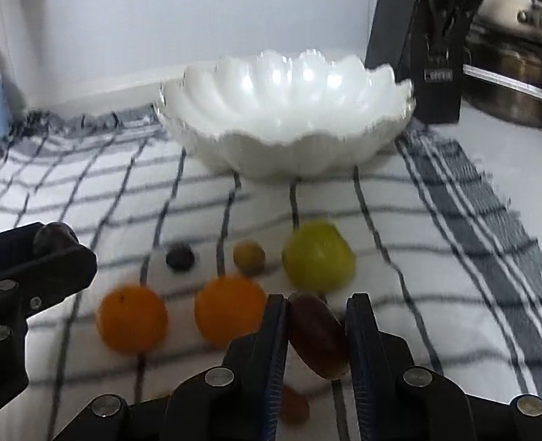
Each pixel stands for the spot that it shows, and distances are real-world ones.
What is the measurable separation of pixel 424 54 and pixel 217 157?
0.28m

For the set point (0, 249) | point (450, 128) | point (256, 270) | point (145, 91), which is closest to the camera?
point (0, 249)

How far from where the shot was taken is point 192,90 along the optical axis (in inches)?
17.81

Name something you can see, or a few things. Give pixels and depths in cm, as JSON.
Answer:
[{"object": "small reddish fruit", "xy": [295, 404], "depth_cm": 17.9}, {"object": "green fruit", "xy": [318, 256], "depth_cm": 23.0}, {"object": "white scalloped bowl", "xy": [287, 123], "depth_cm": 45.6}, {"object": "small brown fruit", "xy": [249, 256], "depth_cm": 26.6}, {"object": "oblong dark red fruit", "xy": [319, 336], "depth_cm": 11.4}, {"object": "knife block", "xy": [426, 56], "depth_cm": 40.1}]

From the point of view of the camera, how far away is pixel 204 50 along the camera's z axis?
20.90 inches

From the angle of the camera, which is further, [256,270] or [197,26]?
[197,26]

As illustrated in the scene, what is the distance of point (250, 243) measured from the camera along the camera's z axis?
27.1 centimetres

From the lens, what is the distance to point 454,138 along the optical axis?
38.8cm

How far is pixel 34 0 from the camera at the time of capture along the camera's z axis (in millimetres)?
421

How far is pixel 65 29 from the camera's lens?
464 millimetres

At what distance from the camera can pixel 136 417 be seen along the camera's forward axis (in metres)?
0.07

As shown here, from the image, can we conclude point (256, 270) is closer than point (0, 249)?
No

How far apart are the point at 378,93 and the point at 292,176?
178 millimetres

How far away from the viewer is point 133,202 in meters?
0.35

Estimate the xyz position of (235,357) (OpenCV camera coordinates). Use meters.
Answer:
(-0.010, 0.035, 0.093)

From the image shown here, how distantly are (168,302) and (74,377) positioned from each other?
8.6cm

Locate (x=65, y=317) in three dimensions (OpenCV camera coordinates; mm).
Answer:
(-153, 72, 245)

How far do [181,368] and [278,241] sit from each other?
0.13 metres
